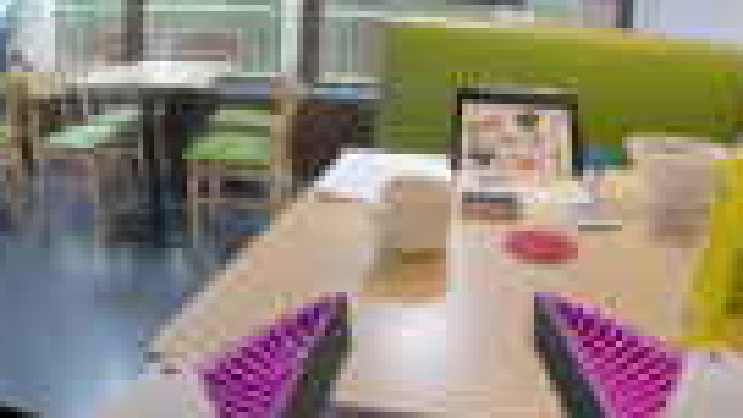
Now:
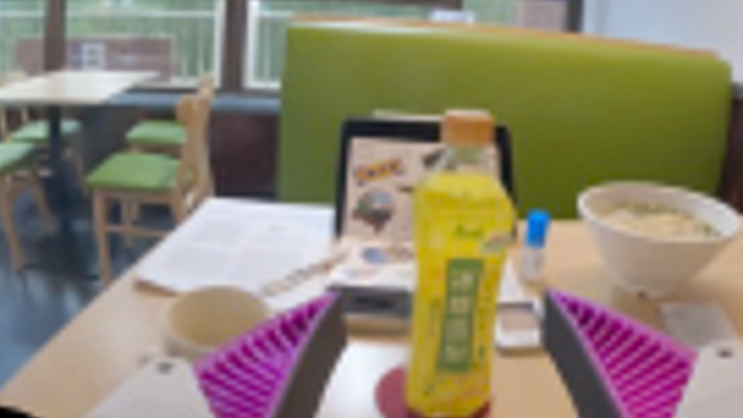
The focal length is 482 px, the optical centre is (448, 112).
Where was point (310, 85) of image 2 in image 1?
[403, 71]
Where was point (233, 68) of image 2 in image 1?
[310, 61]
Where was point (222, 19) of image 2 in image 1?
[298, 15]
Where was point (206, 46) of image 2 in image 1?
[275, 41]
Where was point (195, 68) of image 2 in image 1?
[265, 62]
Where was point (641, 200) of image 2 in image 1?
[671, 147]
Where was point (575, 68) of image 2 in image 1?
[625, 59]
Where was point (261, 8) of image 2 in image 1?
[334, 6]
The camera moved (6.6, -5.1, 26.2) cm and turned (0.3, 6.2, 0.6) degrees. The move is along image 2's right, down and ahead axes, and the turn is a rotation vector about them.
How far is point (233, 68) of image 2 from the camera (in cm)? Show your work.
Same point in image 1: (310, 61)
Lens distortion: too large to triangulate
Depth: about 291.8 cm
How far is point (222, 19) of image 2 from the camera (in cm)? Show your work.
Same point in image 1: (298, 15)
Lens distortion: too large to triangulate
Depth: about 284.4 cm
